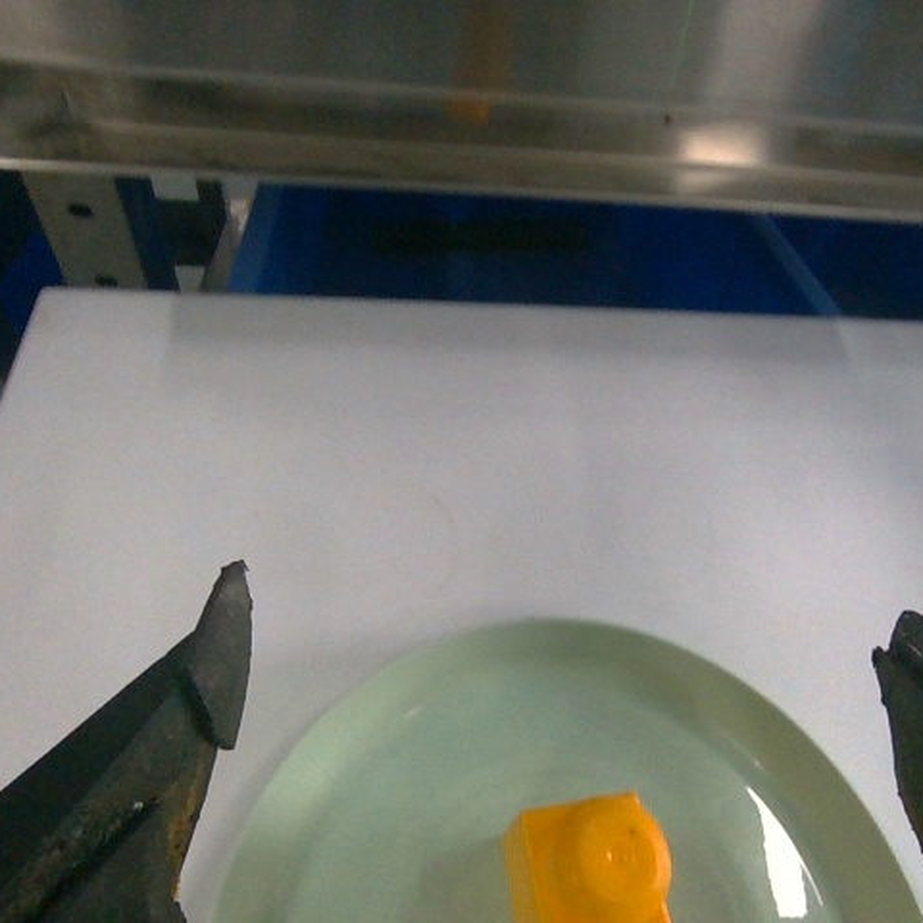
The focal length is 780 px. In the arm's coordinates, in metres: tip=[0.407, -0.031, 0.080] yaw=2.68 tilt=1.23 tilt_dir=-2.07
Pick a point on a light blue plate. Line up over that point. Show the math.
Light blue plate: at (381, 822)
Spot straight below the gripper: (475, 891)
Gap right in the image ≈ -0.025 m
Gap up in the image ≈ 0.017 m
Image right, in the arm's axes = (cos(yaw), sin(yaw)) = (cos(2.68), sin(2.68)) = (-0.895, 0.445)
Image up, in the arm's axes = (-sin(yaw), cos(yaw)) = (-0.445, -0.895)
Move = gap right × image right + gap up × image up = -0.025 × (-0.895, 0.445) + 0.017 × (-0.445, -0.895) = (0.015, -0.026) m
Target = tip + move = (0.407, -0.031) + (0.015, -0.026) = (0.422, -0.057) m
Distance to move = √(0.015² + (-0.026)²) = 0.030 m
Already lined up (within 0.02 m)? 0.030 ≥ 0.02, so no
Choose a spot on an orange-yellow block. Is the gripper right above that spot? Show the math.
Orange-yellow block: at (585, 860)
Spot straight below the gripper: (475, 891)
Gap right in the image ≈ 0.019 m
Gap up in the image ≈ -0.005 m, after correcting for the viewing angle (in raw pixels, the point is above the landing spot)
Image right, in the arm's axes = (cos(yaw), sin(yaw)) = (cos(2.68), sin(2.68)) = (-0.895, 0.445)
Image up, in the arm's axes = (-sin(yaw), cos(yaw)) = (-0.445, -0.895)
Move = gap right × image right + gap up × image up = 0.019 × (-0.895, 0.445) + (-0.005) × (-0.445, -0.895) = (-0.015, 0.013) m
Target = tip + move = (0.407, -0.031) + (-0.015, 0.013) = (0.392, -0.018) m
Distance to move = √((-0.015)² + 0.013²) = 0.01985 m
Lined up (within 0.02 m)? 0.01985 < 0.02, so yes
